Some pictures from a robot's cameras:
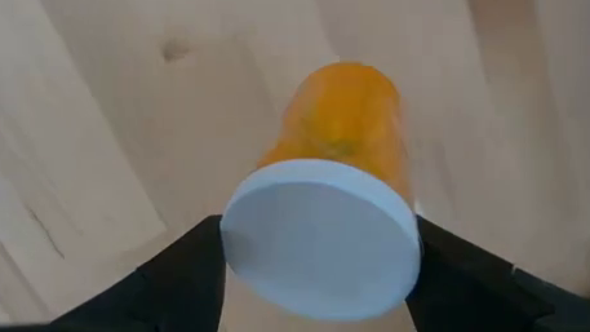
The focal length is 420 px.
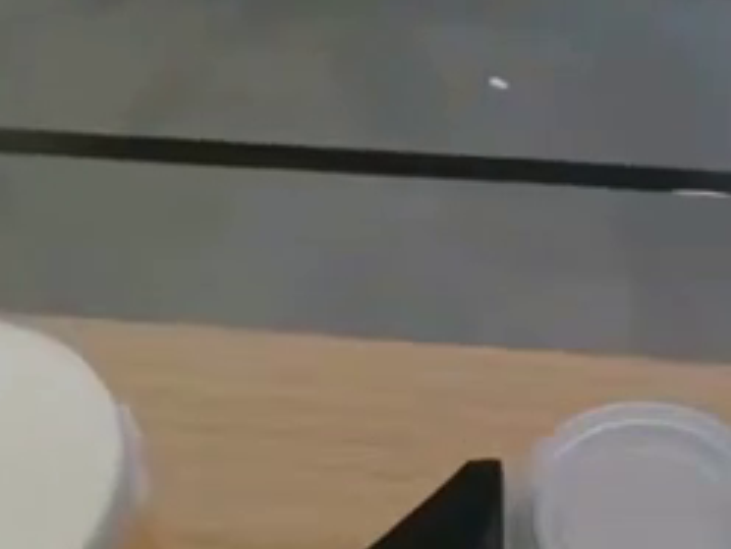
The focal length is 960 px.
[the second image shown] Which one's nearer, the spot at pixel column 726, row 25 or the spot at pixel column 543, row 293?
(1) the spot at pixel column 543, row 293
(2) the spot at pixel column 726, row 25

1

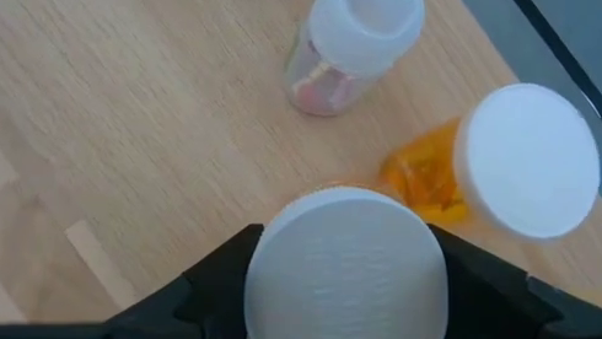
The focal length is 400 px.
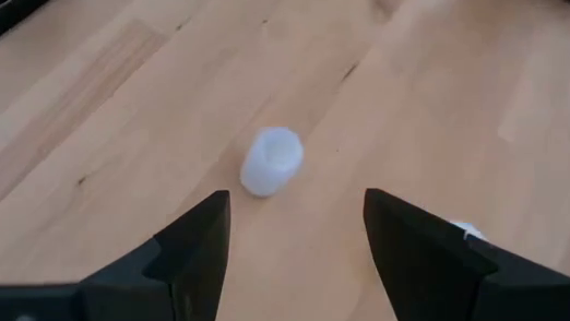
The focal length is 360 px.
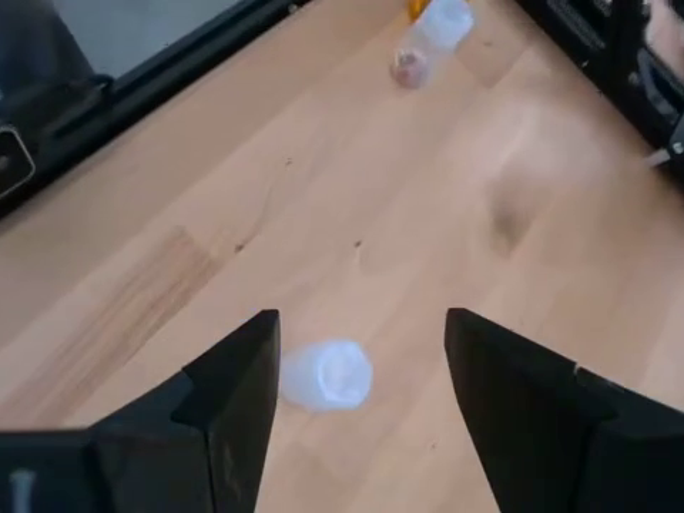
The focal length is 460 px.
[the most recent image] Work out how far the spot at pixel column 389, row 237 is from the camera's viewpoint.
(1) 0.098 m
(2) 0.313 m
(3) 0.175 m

2

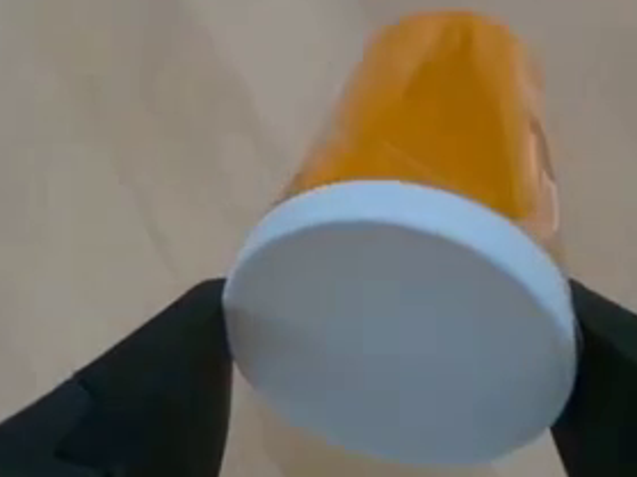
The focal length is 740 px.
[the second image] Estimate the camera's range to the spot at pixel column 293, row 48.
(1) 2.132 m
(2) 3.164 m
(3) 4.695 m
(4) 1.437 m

1

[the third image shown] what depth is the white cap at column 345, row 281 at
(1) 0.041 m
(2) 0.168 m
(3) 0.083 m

3

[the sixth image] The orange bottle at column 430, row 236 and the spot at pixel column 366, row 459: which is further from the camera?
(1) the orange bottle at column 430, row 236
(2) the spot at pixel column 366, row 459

2

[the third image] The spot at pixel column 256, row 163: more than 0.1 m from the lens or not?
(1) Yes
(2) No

1

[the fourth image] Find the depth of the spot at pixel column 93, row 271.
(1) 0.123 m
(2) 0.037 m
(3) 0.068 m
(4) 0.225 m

4

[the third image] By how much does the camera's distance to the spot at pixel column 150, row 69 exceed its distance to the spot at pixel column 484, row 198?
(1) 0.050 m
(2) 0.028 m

1

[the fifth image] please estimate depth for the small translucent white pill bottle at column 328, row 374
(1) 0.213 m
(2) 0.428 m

1

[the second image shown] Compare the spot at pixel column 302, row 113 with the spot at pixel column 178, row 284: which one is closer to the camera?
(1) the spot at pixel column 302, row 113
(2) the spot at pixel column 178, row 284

2

